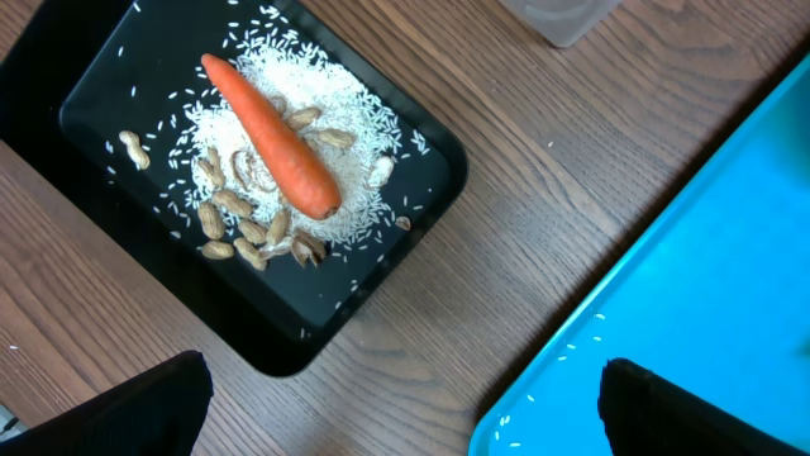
1. Compared with the black tray at (268, 310), is the carrot down or up in the picture?
up
2. If you had to move the carrot by hand to line it up with the gripper, which sideways direction in the image would you move it?
right
3. fingertips past the black tray at (268, 310) after moving the gripper 10 centimeters forward? Write 1 for yes and 0 for no.
0
4. If we drive the gripper forward 30 centimeters, do the fingertips go past the point where they'd be even with the carrot? Write 1 for yes and 0 for no.
1
5. Which lateral side of the fingertips, as seen in the photo, is the black tray at (268, 310) on?
left
